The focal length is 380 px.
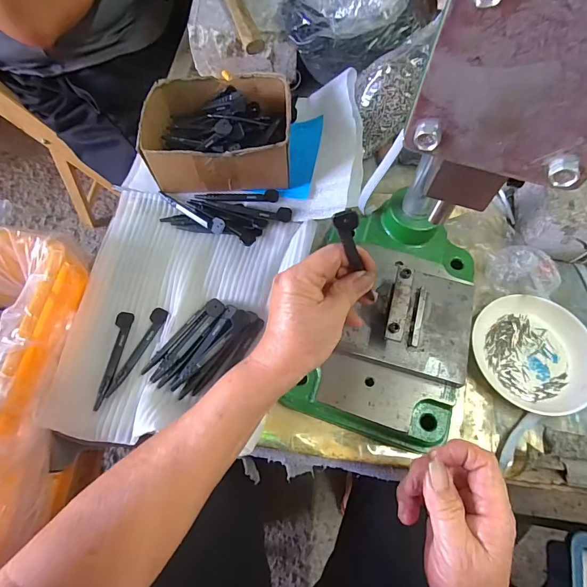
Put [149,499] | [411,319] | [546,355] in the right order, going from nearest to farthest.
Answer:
[149,499] < [411,319] < [546,355]

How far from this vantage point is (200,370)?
358mm

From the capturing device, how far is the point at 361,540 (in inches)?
16.14

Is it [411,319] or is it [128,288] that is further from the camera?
[128,288]

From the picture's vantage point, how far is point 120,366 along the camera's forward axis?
1.222 ft

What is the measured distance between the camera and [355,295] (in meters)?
0.29

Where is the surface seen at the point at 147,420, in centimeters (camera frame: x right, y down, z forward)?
(-13.0, 11.3, 33.9)

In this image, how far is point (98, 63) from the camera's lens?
2.028 feet

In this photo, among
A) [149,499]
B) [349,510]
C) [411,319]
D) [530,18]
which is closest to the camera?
[530,18]

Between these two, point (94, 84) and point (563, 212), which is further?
point (94, 84)

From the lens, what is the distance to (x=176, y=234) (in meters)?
0.44

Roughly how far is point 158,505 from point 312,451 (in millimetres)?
152

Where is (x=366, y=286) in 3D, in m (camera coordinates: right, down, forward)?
(0.055, -0.005, 0.291)

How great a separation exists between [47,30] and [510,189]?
2.016ft

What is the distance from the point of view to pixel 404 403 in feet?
1.09

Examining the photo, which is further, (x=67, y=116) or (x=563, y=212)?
(x=67, y=116)

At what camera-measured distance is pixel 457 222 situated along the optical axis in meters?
0.45

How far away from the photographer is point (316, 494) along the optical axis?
2.652 feet

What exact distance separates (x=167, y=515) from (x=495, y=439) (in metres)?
0.29

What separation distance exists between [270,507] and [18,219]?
0.98 m

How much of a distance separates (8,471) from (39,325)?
13.4 centimetres

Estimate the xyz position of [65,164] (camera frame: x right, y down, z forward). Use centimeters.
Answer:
(-49.3, -28.0, 82.7)
